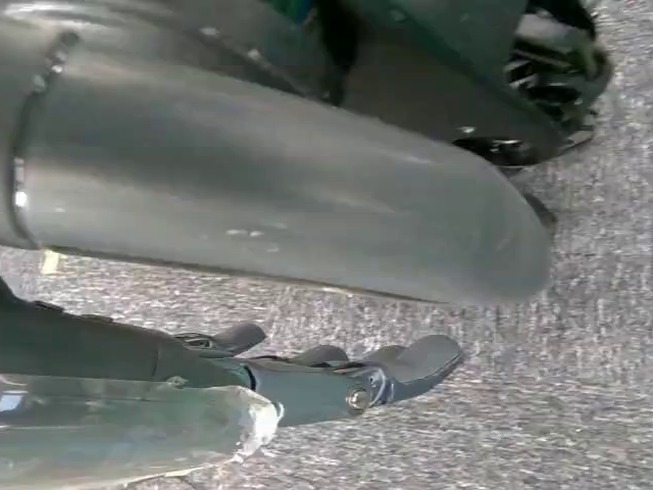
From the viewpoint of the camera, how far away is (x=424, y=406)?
1.217ft

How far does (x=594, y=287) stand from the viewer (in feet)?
1.166

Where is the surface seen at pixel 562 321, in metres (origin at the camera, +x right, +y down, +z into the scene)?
(0.191, 0.062, 0.356)

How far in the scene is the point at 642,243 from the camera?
35.4 cm

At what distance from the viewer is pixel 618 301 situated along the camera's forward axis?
0.350m

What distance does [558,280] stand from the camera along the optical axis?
0.363 metres

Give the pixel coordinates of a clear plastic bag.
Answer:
[84, 433]

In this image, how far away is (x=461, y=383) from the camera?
36.6cm

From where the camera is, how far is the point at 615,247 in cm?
35.8

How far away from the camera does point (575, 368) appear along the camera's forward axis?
348mm
